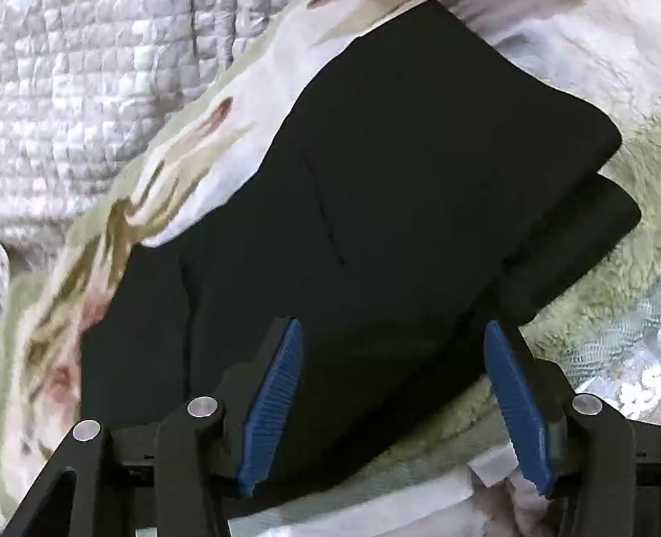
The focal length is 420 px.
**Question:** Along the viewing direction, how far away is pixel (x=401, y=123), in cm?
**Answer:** Around 16.3 centimeters

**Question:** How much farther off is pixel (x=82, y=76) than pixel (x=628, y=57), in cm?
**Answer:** Around 35.4 centimeters

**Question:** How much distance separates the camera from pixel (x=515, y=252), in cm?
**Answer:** Around 11.4 centimeters

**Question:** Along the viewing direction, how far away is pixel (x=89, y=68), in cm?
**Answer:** Around 46.5 centimeters

